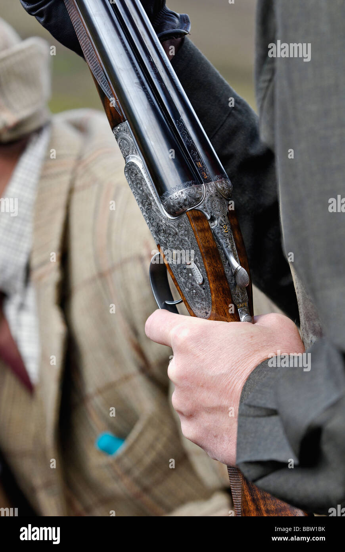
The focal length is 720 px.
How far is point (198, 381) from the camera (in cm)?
46.0
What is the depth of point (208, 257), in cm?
49.4
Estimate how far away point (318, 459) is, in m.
0.386
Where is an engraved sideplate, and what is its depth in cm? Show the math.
Position in the image: (182, 228)
Endpoints: (123, 124), (242, 321)
Apparent size = sqrt((242 - 123)**2 + (321 - 124)**2) = 230 px
Actual size ~ 16.0 cm
Distance from the camera = focal length * actual size / apparent size = 720 * 16.0 / 230 = 50.1 cm
